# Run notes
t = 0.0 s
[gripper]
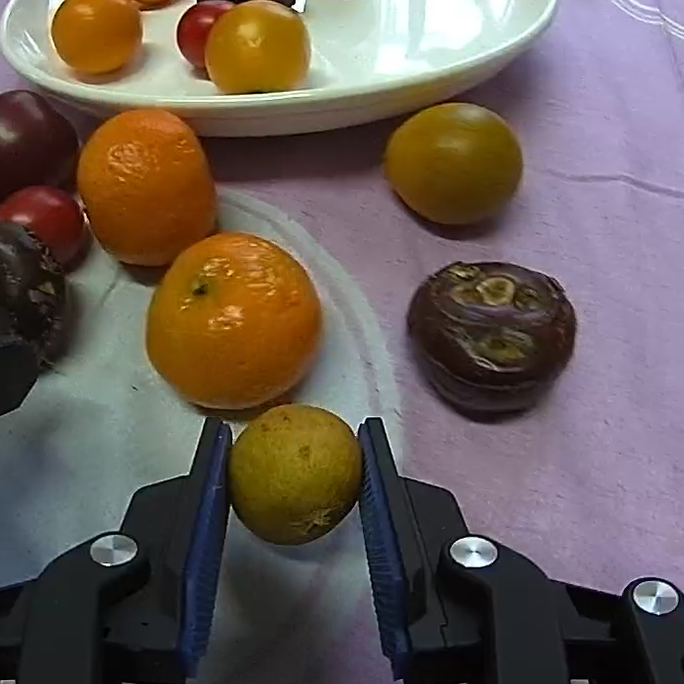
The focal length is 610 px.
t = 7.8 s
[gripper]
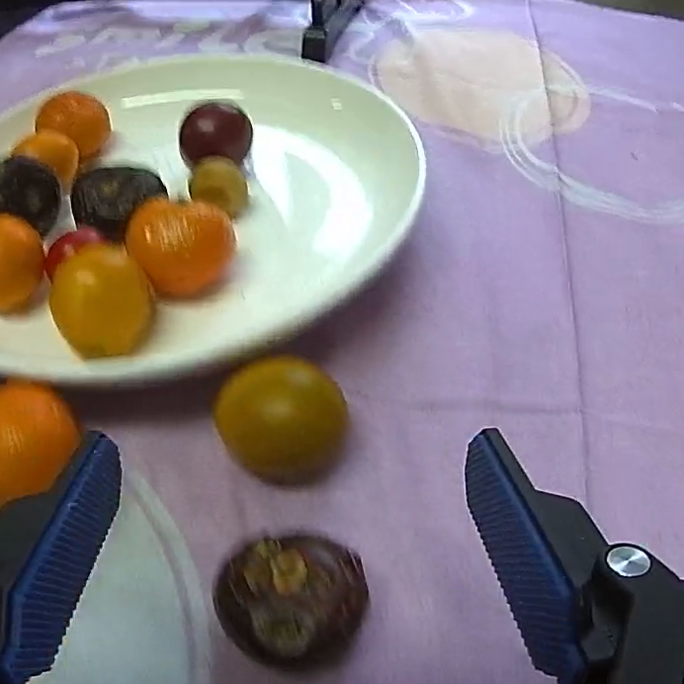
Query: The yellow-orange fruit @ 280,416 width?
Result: about 4.2 cm
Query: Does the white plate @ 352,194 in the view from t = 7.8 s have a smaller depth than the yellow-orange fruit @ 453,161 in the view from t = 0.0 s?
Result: no
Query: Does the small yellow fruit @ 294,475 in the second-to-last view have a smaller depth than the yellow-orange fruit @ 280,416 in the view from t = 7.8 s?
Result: yes
